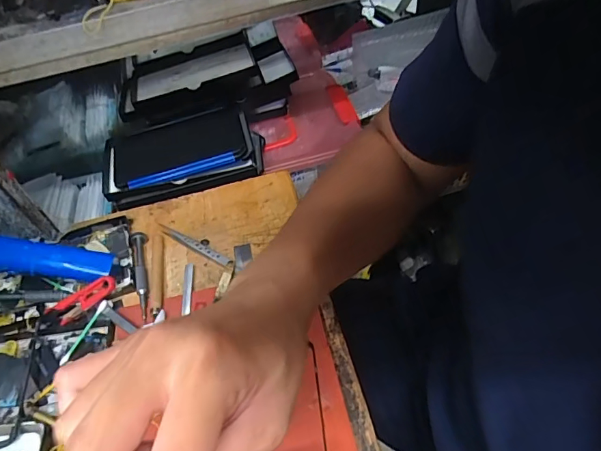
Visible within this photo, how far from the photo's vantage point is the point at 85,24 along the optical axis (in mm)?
364

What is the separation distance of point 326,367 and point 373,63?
49.8 cm

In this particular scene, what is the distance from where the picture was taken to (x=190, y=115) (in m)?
0.591

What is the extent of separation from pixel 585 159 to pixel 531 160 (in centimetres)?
3.2

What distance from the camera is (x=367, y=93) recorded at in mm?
735

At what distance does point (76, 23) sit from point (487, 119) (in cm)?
34.1

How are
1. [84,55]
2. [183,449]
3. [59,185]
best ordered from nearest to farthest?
[183,449] → [84,55] → [59,185]

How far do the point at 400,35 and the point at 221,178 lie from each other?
368 millimetres

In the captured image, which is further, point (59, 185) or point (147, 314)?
point (59, 185)

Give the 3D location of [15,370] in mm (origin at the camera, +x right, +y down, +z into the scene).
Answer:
(-275, 139, 408)

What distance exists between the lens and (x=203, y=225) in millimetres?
512

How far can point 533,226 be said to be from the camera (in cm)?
30.0

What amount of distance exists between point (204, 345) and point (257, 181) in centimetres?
38.0

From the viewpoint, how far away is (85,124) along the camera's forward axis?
827mm

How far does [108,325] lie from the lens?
43.2cm

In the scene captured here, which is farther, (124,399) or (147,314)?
(147,314)

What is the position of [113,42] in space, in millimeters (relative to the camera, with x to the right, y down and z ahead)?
(-167, -163, 383)

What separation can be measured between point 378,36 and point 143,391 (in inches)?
25.55

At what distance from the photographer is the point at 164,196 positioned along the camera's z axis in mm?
551

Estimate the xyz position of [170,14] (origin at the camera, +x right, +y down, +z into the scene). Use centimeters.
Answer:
(-11.4, -18.4, 37.8)

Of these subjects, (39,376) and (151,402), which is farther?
(39,376)

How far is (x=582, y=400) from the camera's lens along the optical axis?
28.1cm

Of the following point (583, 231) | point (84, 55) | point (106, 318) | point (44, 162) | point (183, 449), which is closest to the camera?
point (183, 449)
